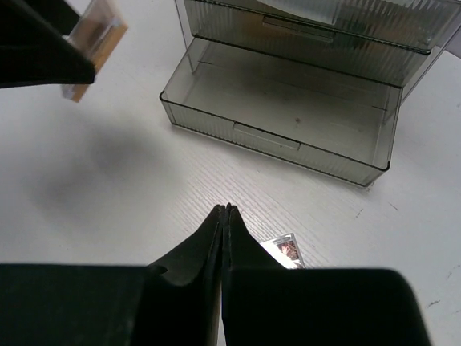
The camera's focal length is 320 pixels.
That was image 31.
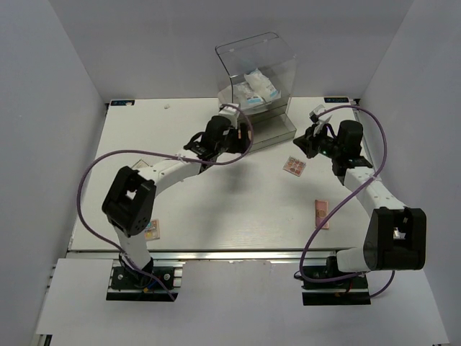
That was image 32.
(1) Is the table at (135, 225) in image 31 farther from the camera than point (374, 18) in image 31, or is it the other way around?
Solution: The table at (135, 225) in image 31.
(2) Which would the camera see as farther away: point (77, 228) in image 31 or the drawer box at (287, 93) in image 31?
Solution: The drawer box at (287, 93) in image 31.
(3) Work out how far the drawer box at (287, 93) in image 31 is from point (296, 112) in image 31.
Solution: 3.1 centimetres.
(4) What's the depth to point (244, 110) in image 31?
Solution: 38.3 centimetres.
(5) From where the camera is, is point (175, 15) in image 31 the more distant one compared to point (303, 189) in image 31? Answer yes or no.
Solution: Yes.
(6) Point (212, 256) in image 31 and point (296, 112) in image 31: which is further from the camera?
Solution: Point (296, 112) in image 31.
